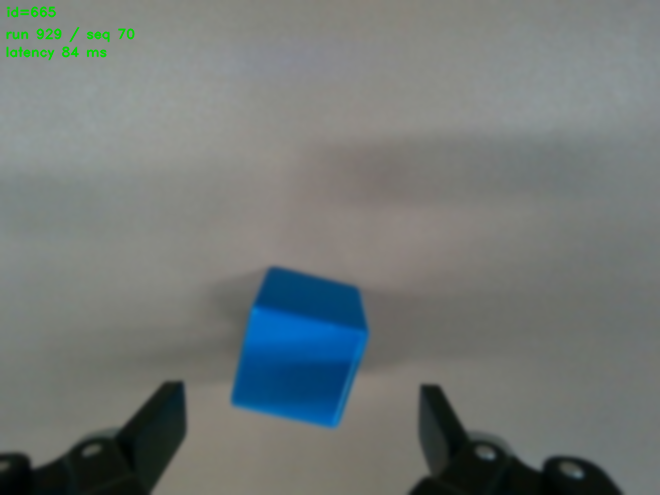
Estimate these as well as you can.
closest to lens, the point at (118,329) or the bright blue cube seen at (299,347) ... bright blue cube seen at (299,347)
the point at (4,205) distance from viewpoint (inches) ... 7.5
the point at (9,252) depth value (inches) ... 7.8
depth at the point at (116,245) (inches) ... 7.8
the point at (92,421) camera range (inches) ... 9.0
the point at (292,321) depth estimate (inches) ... 6.4
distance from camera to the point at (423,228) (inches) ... 8.0
